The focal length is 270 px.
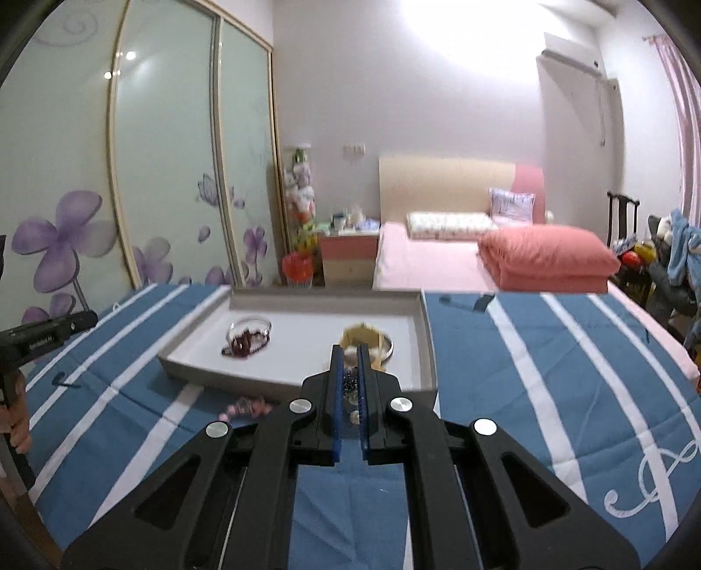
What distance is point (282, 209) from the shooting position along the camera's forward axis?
229.3 centimetres

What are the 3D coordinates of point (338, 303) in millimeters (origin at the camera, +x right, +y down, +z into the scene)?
(-19, 29, 420)

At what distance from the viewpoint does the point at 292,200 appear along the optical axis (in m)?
2.104

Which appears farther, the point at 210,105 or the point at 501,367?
the point at 210,105

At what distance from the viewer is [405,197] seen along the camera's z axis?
81.80 inches

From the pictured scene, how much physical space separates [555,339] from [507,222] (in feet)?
5.964

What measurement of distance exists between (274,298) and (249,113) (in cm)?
187.5

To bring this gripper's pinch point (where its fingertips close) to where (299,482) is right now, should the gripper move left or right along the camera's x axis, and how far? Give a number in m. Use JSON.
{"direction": "left", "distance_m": 0.042}

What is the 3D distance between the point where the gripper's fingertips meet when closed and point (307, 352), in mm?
217

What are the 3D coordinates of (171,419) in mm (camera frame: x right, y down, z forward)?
(-196, 147, 219)

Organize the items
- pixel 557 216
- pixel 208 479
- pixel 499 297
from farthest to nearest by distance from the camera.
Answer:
pixel 557 216, pixel 499 297, pixel 208 479

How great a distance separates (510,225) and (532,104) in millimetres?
1224

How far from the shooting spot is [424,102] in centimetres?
178.6

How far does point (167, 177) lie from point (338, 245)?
4.326ft

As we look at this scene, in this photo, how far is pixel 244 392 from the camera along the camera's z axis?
0.834 ft

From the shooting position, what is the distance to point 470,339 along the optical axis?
1.084ft

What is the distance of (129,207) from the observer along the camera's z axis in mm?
805

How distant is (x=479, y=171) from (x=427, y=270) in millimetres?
1211

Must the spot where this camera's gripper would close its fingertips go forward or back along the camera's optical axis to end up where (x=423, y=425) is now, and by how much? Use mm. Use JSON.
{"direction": "back", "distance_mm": 68}

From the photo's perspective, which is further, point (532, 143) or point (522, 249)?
point (532, 143)

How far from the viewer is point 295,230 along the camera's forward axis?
2.277m

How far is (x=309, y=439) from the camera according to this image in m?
0.063

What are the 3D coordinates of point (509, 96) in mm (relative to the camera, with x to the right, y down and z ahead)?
(1359, -1609, 1593)

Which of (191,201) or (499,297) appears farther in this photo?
(191,201)

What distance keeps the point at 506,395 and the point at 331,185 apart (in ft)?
7.253

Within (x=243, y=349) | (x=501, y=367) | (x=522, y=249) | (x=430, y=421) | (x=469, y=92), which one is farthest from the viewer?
(x=469, y=92)

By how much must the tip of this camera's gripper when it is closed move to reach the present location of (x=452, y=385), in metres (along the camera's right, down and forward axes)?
(0.108, 0.071, 0.132)
